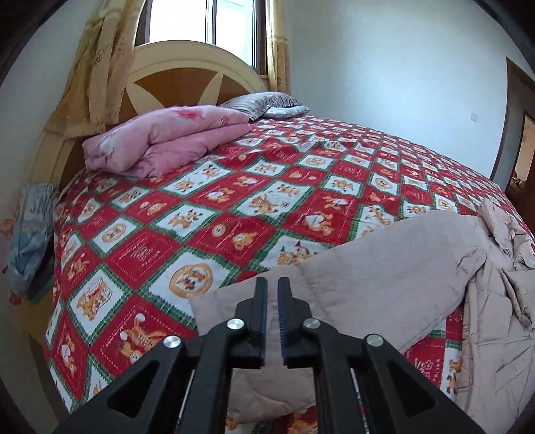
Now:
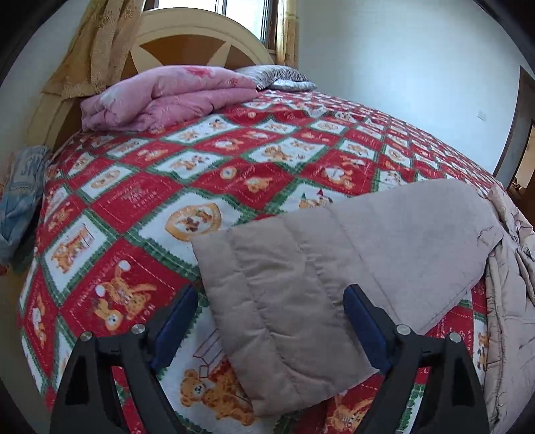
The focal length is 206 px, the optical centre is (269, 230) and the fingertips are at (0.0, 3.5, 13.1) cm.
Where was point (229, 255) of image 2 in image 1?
[217, 313]
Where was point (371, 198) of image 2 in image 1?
[340, 250]
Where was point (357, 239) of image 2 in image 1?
[323, 292]
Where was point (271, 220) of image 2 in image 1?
[248, 281]
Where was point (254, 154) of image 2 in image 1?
[242, 206]
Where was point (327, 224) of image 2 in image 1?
[295, 281]
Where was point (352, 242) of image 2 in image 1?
[317, 296]
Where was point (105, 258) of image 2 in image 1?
[124, 310]
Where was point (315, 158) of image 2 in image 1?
[298, 204]
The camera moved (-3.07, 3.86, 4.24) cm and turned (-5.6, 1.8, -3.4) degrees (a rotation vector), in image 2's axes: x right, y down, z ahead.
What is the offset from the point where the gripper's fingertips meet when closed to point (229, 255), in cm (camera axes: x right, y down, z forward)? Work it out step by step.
In image 1: (217, 313)
Lens distortion: too large to triangulate
Estimated depth ≈ 13.8 cm
Right of the camera = (x − centre x) × depth / focal length = (229 − 269) × 13.8 / 206 = -2.7 cm
Down from the camera = (y − centre y) × depth / focal length = (255 − 230) × 13.8 / 206 = 1.7 cm
From the fingertips = (right, down, depth) − fingertips = (-2.7, 1.7, 13.8) − (0.0, 3.5, 13.1) = (-2.7, -1.8, 0.7) cm
If I closed now, would that point be between the fingertips? maybe
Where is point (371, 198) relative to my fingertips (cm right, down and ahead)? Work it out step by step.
In image 1: (340, 250)
Lens distortion: too large to triangulate
Estimated depth ≈ 19.5 cm
Right of the camera ≈ 10.6 cm
Down from the camera ≈ -3.3 cm
From the fingertips = (right, down, depth) − fingertips = (10.6, -3.3, 19.5) − (0.0, 3.5, 13.1) = (10.6, -6.8, 6.4) cm
If I closed now, would that point be between the fingertips? no
